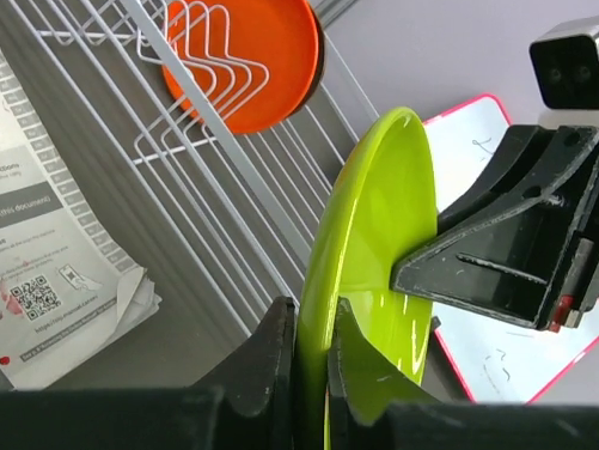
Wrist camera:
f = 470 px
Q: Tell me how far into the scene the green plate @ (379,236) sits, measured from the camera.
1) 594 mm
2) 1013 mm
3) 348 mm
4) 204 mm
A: 4
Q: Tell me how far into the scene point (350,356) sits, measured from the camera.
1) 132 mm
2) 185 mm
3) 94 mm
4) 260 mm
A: 3
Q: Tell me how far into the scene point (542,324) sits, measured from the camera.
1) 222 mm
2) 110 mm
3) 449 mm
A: 1
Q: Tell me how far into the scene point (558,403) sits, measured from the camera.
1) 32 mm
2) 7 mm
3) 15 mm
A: 1
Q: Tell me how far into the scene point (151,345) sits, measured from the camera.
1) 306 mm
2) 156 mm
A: 1
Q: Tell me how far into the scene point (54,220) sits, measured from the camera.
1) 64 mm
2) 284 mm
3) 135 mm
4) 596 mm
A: 2
